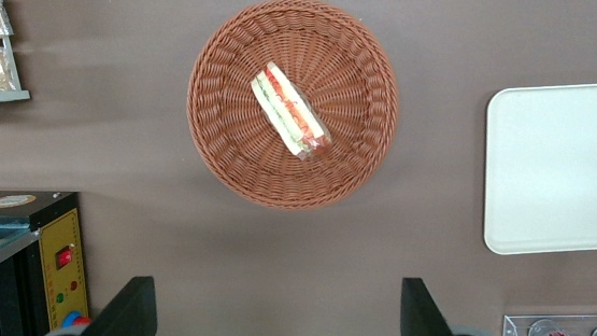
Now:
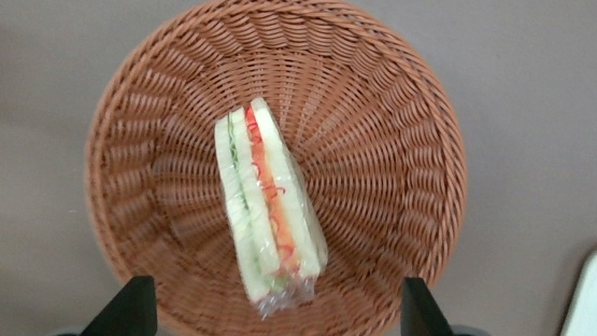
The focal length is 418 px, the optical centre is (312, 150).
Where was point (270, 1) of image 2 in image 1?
[262, 8]
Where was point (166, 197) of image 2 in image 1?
[233, 135]
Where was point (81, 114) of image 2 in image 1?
[173, 102]
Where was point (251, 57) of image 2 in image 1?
[259, 42]
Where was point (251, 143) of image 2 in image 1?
[273, 86]
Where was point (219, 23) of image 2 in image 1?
[239, 27]
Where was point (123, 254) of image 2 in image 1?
[221, 168]
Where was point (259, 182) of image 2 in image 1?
[283, 103]
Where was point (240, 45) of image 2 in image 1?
[252, 37]
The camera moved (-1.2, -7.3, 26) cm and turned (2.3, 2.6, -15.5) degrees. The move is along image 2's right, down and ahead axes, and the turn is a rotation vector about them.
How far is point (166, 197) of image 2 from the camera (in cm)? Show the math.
Match in image 1: (233, 135)
Lens distortion: small
Without the rotation = (233, 135) rotated by (-2.3, -2.6, 15.5) degrees = (218, 128)
Parallax in y = 128 - 197 = -69 px
Pixels from centre = 128 - 150 = -22 px
Depth = (focal length * move down - pixels from centre * move ahead) / parallax = (418 * (-7.3) - (-22) * 26) / (-69) = (-3051.4 - (-572)) / (-69) = -2479.4 / (-69) = 35.9 cm
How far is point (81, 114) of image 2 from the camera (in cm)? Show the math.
Match in image 1: (173, 102)
Lens distortion: small
Without the rotation = (173, 102) rotated by (-2.3, -2.6, 15.5) degrees = (169, 80)
Parallax in x = 169 - 81 = 88 px
Pixels from centre = 169 - 312 = -143 px
Depth = (focal length * move right - pixels from centre * move ahead) / parallax = (418 * (-1.2) - (-143) * 26) / 88 = (-501.6 - (-3718)) / 88 = 3216.4 / 88 = 36.6 cm
